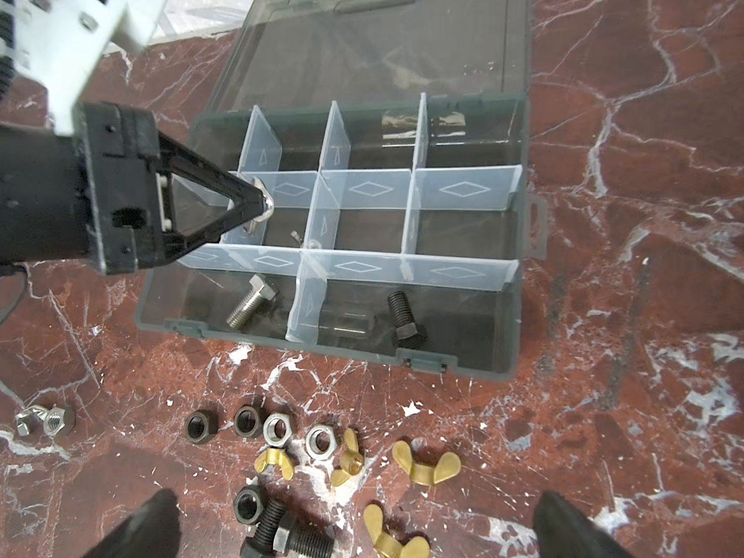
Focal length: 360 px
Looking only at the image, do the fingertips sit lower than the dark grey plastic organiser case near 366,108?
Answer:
Yes.
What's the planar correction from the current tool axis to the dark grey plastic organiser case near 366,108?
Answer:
0.7 inches right and 3.5 inches up.
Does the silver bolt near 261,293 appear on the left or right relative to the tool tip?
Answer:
Left.
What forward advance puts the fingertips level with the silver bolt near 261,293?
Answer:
8.5 inches.
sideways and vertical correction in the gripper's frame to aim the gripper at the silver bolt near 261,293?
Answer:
2.9 inches left and 1.7 inches down.
